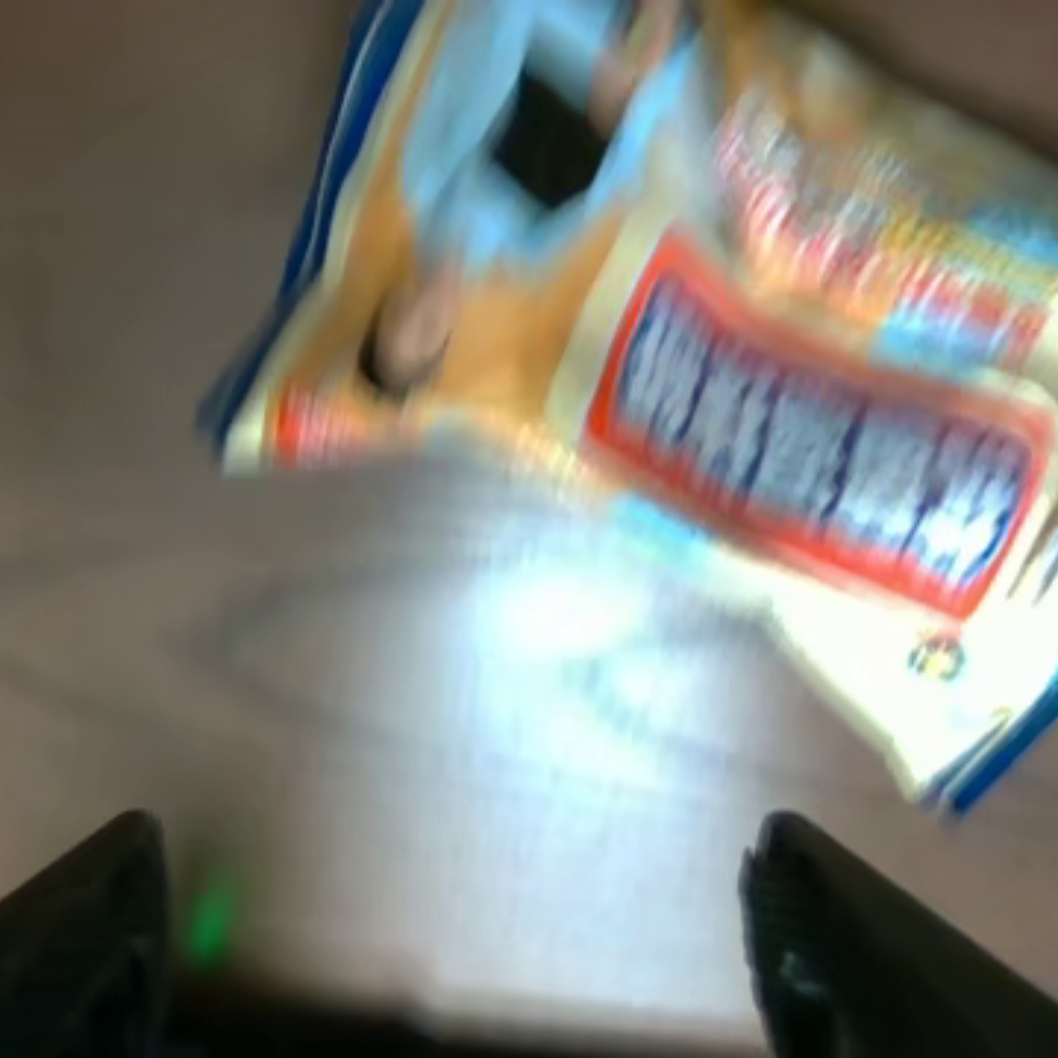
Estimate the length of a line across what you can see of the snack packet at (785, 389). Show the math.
Real size: about 12.1 cm
Edges: (696, 579), (921, 101)
Apparent size = sqrt((921 - 696)^2 + (579 - 101)^2) = 528 px
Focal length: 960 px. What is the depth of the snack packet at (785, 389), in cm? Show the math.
Depth = focal length * real size / apparent size = 960 * 12.1 / 528 = 22.0 cm
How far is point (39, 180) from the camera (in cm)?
22.6
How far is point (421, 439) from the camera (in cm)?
24.6
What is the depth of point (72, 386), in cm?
25.1
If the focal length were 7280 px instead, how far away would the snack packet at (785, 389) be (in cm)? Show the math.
Depth = focal length * real size / apparent size = 7280 * 12.1 / 528 = 166.8 cm
